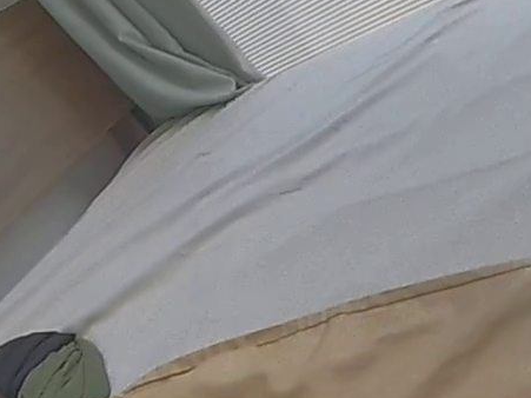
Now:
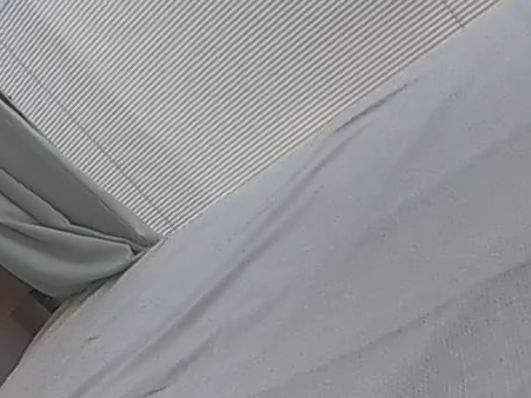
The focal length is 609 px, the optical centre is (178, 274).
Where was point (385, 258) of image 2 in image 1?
[497, 113]
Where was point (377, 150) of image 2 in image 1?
[490, 30]
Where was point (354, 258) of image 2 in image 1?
[470, 110]
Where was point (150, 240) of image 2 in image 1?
[254, 77]
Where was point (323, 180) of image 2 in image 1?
[438, 46]
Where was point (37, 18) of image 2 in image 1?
out of view
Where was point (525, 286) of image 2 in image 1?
out of view
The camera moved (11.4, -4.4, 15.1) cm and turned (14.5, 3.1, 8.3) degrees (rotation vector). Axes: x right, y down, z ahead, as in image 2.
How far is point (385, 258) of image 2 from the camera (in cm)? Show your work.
Same point in image 1: (497, 113)
Lens distortion: too large to triangulate
Depth by eye ≈ 44.9 cm
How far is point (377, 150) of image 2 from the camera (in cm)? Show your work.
Same point in image 1: (490, 30)
Lens distortion: too large to triangulate
Depth by eye ≈ 67.7 cm
